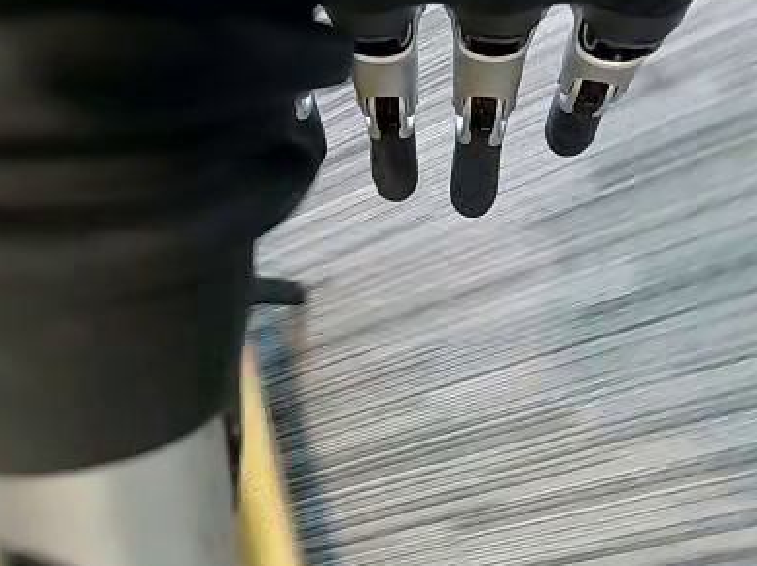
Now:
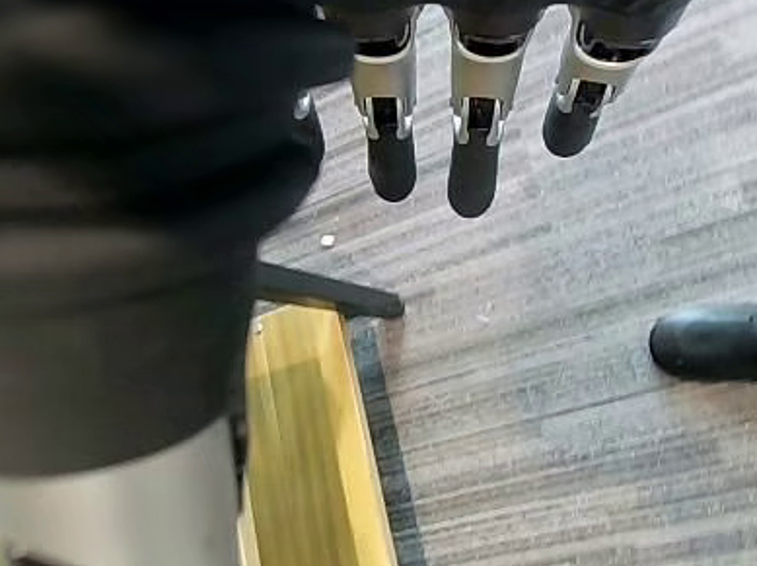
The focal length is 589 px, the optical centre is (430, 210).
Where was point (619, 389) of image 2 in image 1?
[494, 362]
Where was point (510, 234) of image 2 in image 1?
[400, 223]
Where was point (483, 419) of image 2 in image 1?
[375, 395]
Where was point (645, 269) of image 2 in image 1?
[511, 253]
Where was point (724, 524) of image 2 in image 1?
[578, 480]
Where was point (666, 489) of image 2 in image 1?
[532, 450]
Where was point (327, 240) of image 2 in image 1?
hidden
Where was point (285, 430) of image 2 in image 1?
hidden
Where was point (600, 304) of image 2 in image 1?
[475, 285]
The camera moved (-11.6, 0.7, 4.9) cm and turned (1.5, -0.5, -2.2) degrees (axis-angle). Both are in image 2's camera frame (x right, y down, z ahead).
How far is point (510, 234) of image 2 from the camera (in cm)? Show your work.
In image 1: (400, 223)
Lens distortion: small
With the camera's turn undone = (400, 223) rotated by (-1.5, 0.5, 2.2) degrees = (404, 237)
Parallax in x = 404 - 510 = -106 px
Pixels from centre = 404 - 430 = -26 px
Depth = (focal length * move right - pixels from centre * move ahead) / parallax = (589 * (-11.6) - (-26) * 4.9) / (-106) = (-6832.4 - (-127.4)) / (-106) = -6705 / (-106) = 63.3 cm
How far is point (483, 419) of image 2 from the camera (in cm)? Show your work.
In image 1: (375, 395)
Lens distortion: small
With the camera's turn undone = (375, 395) rotated by (-1.5, 0.5, 2.2) degrees = (372, 410)
Parallax in x = 372 - 483 = -111 px
Pixels from centre = 372 - 430 = -58 px
Depth = (focal length * move right - pixels from centre * move ahead) / parallax = (589 * (-11.6) - (-58) * 4.9) / (-111) = (-6832.4 - (-284.2)) / (-111) = -6548.2 / (-111) = 59.0 cm
